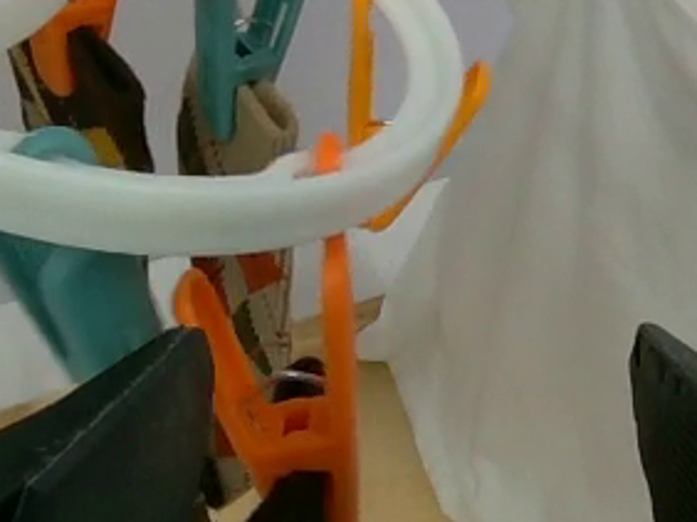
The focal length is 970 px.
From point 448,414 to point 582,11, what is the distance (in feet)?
0.954

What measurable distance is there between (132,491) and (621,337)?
1.204 ft

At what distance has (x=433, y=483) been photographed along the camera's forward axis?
0.600 metres

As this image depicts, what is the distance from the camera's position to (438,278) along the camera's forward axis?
0.587 metres

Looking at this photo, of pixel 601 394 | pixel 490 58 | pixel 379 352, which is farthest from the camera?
pixel 490 58

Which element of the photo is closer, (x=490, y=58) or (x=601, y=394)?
(x=601, y=394)

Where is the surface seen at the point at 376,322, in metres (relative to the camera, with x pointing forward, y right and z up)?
(0.611, 0.019, -0.039)

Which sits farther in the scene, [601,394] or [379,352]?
[379,352]

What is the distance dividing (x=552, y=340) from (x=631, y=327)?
2.31 inches

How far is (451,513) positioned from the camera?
58.5 cm

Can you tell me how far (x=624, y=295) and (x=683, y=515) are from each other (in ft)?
1.084

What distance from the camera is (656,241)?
407mm

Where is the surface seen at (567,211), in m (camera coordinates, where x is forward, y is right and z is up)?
(0.450, 0.104, 0.023)

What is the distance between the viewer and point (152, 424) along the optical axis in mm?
122

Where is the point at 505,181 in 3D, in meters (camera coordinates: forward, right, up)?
(0.482, 0.079, 0.040)

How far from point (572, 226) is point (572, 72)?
7.6cm

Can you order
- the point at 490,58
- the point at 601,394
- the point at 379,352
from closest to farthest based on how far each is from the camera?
1. the point at 601,394
2. the point at 379,352
3. the point at 490,58

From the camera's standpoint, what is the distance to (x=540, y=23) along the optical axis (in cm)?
41.5

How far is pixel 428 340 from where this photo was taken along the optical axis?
62.1 cm

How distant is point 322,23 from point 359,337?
8.20 inches

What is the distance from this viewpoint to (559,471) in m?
0.513

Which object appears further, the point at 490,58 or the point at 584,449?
the point at 490,58

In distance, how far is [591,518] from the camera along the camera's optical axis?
493 mm
